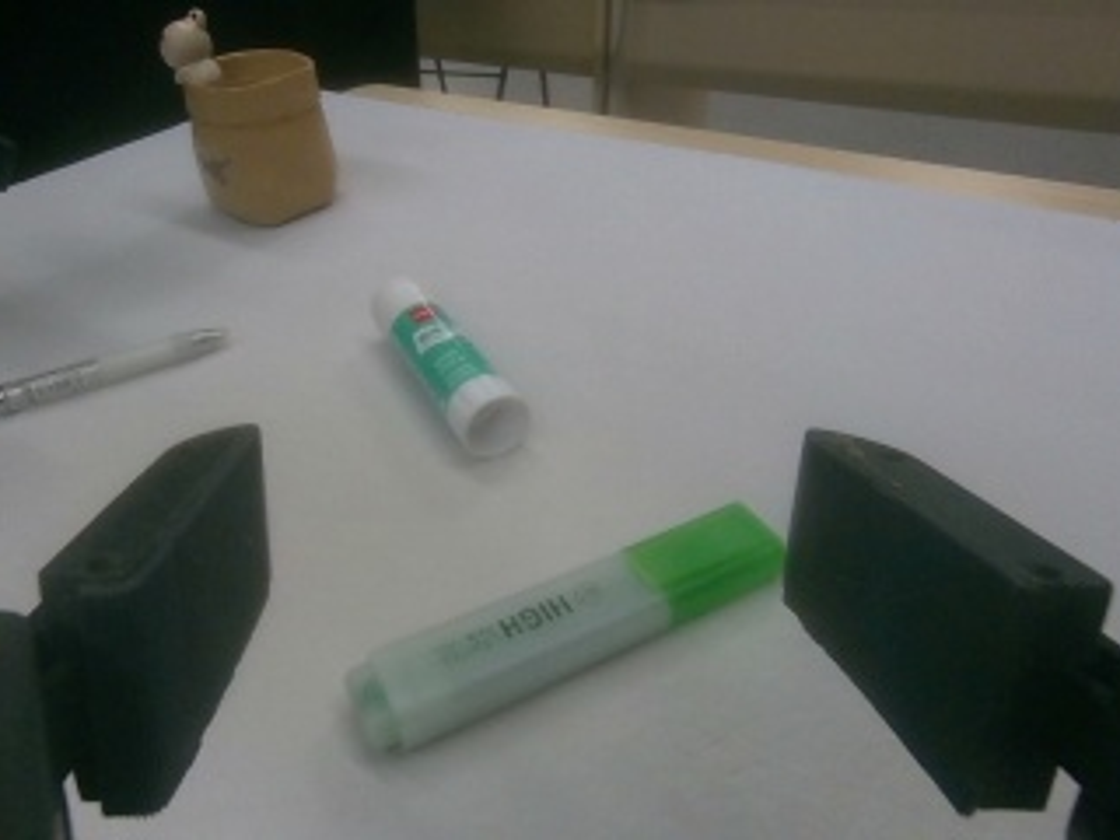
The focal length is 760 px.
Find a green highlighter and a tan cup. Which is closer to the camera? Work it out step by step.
Green highlighter: pixel (565, 624), depth: about 18.9 cm
Tan cup: pixel (260, 134), depth: about 40.3 cm
Compare the depths: 18.9 < 40.3
Closer: green highlighter
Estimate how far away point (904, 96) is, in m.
1.53
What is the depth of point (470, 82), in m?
2.69
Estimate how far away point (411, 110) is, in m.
0.59
